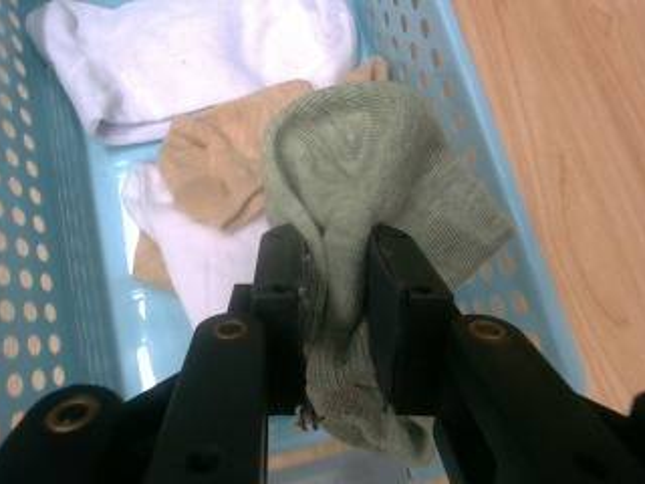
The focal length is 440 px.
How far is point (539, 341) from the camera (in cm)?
15.7
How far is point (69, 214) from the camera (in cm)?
23.8
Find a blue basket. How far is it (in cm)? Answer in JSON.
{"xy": [49, 321], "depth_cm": 20.6}
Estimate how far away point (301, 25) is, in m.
0.25
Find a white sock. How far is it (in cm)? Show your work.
Pixel: (152, 59)
Edges: (57, 72), (345, 72)
Size in the image = 345 - 57 = 288 px
Actual size ≈ 15.9 cm
Distance from the camera = focal length · actual size / size in the image = 440 · 15.9 / 288 = 24.3 cm
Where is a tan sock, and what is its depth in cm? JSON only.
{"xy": [150, 265], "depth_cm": 22.3}
